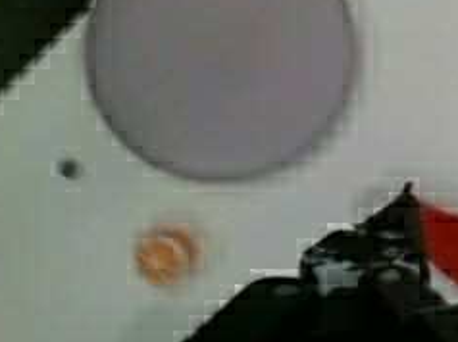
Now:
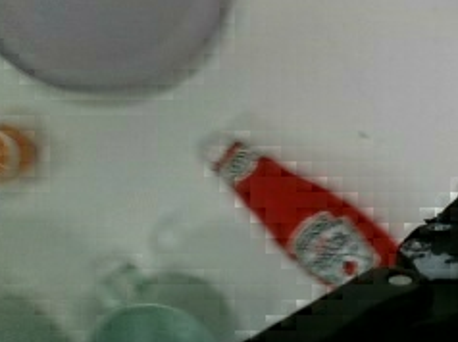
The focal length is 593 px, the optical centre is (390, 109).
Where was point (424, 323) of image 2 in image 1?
on the gripper
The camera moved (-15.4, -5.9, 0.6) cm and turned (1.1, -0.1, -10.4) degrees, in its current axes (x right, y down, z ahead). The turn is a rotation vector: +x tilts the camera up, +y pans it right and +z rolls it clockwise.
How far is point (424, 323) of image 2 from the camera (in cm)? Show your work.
Same point in image 1: it moves with the camera, so can't triangulate
Depth by eye ≈ 10.5 cm
